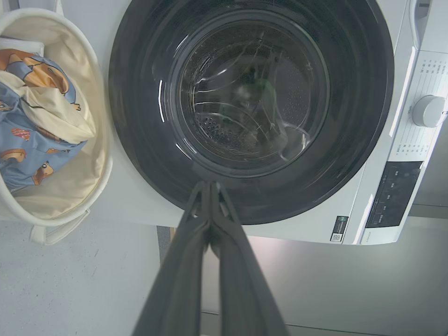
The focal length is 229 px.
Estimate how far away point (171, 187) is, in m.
0.473
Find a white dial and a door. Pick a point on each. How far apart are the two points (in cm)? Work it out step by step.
White dial: pixel (428, 110), depth ≈ 38.6 cm
Door: pixel (245, 107), depth ≈ 45.9 cm
Gap across the image ≈ 31.5 cm
Depth gap = 45.9 − 38.6 = 7.3 cm
Straight-line distance = √(gap across the image² + depth gap²) = √(31.5² + 7.3²) = 32.3 cm
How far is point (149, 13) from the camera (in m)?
0.369
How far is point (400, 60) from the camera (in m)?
0.368
